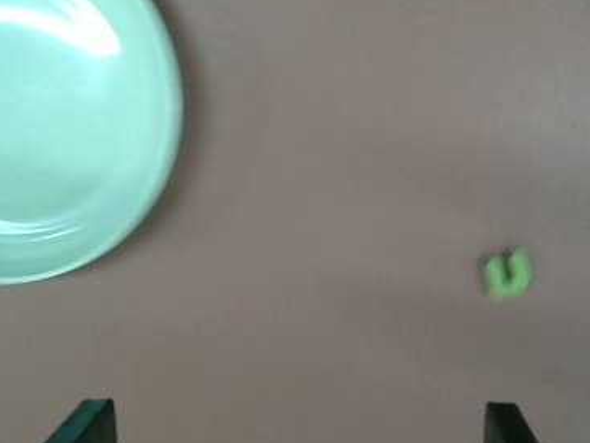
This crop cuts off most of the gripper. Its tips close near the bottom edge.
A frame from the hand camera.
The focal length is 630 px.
1. Estimate how far the green plate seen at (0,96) sits to the left or right of the gripper tips. No need to be exact. Don't use digits.
left by one hundred seventy-four millimetres
2. remaining end effector advance to the green plate? No need to be exact. Don't use digits.
one hundred eighty-five millimetres
